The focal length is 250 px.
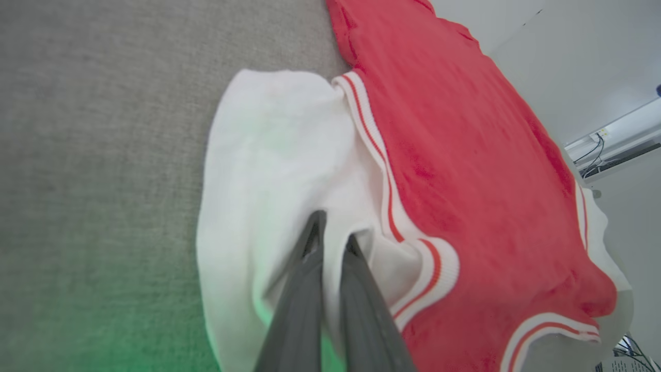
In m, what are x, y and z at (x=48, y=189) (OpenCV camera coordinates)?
(-0.083, 0.003, 0.072)

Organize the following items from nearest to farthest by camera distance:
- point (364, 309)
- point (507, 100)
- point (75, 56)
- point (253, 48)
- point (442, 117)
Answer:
point (364, 309)
point (75, 56)
point (253, 48)
point (442, 117)
point (507, 100)

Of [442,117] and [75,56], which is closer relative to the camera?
[75,56]

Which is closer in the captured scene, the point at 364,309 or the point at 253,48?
the point at 364,309

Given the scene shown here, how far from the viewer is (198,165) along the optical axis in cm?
9.4

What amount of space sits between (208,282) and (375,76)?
138 mm

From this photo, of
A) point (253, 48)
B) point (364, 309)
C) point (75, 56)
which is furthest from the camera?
point (253, 48)

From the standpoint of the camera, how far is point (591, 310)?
22.7 centimetres

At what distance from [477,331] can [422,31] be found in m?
0.248

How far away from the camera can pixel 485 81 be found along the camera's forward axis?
0.930 feet

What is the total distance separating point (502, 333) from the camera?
149mm

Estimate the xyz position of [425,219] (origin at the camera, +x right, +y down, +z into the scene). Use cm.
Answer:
(5.1, 2.2, 13.6)

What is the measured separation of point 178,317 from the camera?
78mm

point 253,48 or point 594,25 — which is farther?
point 594,25

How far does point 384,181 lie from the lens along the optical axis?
0.129m

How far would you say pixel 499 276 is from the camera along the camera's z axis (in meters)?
0.151

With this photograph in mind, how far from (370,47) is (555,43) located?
86.4 cm

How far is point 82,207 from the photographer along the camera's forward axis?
0.074m

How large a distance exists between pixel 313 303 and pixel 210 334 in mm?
41

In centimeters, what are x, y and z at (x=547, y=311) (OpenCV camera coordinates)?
(16.4, 10.0, 18.5)

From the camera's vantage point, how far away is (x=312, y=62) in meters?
0.145

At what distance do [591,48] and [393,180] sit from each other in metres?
1.040

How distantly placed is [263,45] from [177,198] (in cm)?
8.9
